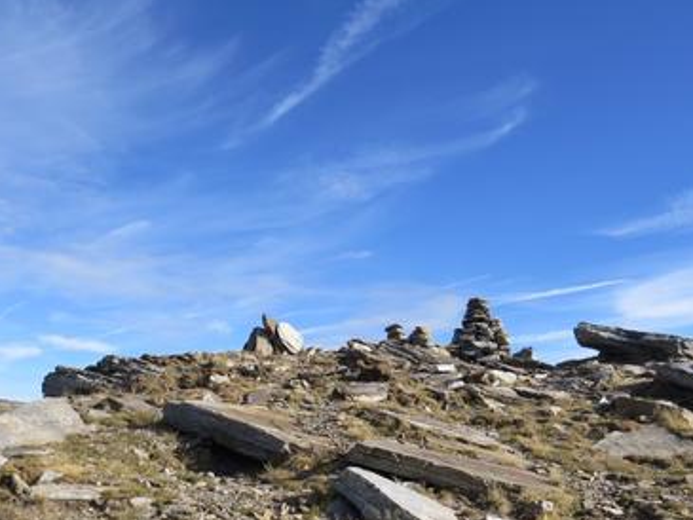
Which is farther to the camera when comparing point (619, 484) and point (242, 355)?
point (242, 355)

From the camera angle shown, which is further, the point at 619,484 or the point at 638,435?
the point at 638,435

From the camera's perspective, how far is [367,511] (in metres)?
10.8

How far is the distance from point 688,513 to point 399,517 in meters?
5.25

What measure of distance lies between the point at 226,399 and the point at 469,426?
268 inches

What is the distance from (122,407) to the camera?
18.3m

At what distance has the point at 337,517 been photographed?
1091 centimetres

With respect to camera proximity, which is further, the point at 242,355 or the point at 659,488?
the point at 242,355

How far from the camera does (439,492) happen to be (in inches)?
482

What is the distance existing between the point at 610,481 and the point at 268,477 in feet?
22.5

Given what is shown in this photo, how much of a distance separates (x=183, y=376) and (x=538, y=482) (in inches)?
539

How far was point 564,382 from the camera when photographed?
86.2 ft

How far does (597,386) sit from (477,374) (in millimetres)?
4035

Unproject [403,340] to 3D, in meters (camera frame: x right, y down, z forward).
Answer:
(2.89, 4.29, 36.64)

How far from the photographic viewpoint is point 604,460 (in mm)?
15575

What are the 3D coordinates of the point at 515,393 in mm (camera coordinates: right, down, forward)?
(5409, 4392, 22942)

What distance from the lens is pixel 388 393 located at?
21355 millimetres

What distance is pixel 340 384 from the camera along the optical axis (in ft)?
73.5

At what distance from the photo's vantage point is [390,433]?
53.7 ft

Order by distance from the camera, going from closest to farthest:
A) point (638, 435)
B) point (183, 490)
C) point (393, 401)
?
point (183, 490), point (638, 435), point (393, 401)

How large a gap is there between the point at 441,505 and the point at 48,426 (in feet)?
30.4

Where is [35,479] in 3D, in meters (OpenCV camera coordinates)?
(-5.51, 3.89, 11.76)

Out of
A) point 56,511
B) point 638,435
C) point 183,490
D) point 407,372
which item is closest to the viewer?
point 56,511
